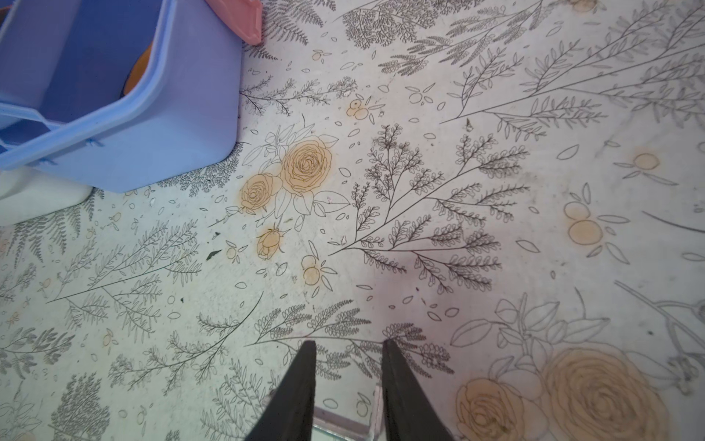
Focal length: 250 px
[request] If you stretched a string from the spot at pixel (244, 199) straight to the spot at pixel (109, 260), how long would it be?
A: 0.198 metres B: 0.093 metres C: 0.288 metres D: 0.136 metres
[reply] D
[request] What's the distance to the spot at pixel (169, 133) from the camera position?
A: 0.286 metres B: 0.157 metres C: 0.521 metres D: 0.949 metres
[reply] B
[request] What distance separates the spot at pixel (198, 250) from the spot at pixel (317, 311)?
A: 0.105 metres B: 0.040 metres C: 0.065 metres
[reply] A
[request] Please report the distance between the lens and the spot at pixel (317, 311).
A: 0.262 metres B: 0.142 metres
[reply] B
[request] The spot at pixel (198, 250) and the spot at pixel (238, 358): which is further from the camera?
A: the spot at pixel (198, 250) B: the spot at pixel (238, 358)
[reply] A
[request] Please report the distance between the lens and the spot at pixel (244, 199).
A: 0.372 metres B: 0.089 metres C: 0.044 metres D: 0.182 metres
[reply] D
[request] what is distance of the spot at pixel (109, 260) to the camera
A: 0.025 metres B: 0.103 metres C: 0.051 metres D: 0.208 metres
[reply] D
